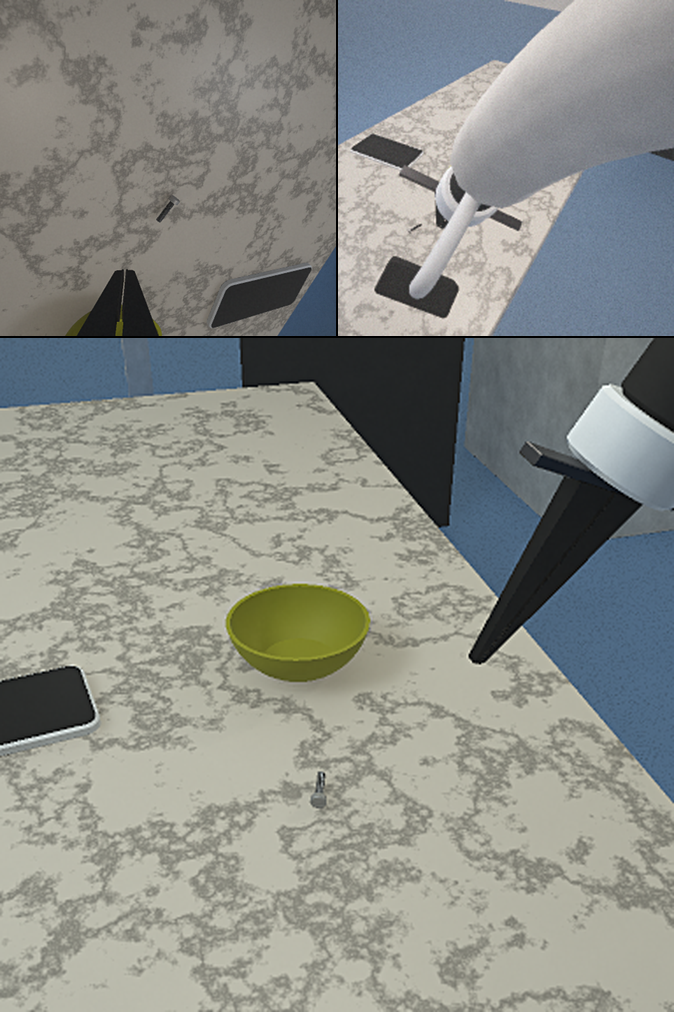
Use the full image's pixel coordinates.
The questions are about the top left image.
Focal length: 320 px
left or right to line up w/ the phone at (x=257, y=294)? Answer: right
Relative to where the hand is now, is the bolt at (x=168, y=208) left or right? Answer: right
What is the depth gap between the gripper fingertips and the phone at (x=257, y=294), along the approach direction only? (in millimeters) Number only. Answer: 211
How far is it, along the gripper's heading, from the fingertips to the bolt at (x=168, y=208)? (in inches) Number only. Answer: 4.5
